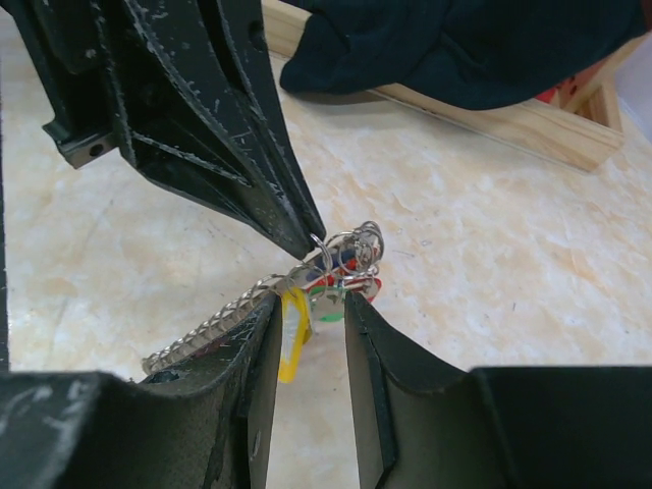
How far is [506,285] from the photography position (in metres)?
0.346

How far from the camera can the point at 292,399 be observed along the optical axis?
0.859 feet

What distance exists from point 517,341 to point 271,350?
274mm

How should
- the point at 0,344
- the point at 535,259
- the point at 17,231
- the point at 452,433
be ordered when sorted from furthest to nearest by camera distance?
the point at 535,259 → the point at 17,231 → the point at 0,344 → the point at 452,433

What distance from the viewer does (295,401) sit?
0.261 m

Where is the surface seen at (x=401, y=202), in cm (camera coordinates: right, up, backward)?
(7.0, 4.2, -36.7)

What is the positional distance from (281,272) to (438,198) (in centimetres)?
17.2

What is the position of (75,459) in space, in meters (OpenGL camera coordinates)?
(-0.018, -0.016, -0.029)

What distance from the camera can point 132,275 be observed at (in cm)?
28.0

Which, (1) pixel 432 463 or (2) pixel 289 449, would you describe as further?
(2) pixel 289 449

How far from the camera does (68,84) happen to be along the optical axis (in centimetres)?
13.3

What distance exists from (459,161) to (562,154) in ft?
0.401

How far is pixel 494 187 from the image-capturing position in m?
0.404

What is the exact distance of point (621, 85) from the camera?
535 millimetres

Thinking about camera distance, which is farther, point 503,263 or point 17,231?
point 503,263

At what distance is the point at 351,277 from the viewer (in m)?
0.173

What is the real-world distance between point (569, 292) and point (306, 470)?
27.6 cm

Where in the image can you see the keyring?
[219,322]
